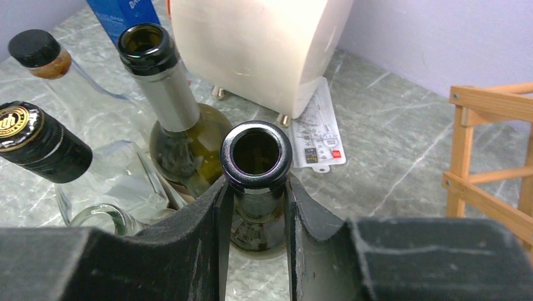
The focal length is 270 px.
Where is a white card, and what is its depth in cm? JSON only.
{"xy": [317, 135], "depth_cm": 44.4}
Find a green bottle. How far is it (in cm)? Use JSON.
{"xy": [164, 82], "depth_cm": 15.3}
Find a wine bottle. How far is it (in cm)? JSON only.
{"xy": [256, 216], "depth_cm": 15.5}
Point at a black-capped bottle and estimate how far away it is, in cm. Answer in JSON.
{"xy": [38, 141], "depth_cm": 13.3}
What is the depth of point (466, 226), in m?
0.03
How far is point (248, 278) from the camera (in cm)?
35.2
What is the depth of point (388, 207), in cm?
39.7
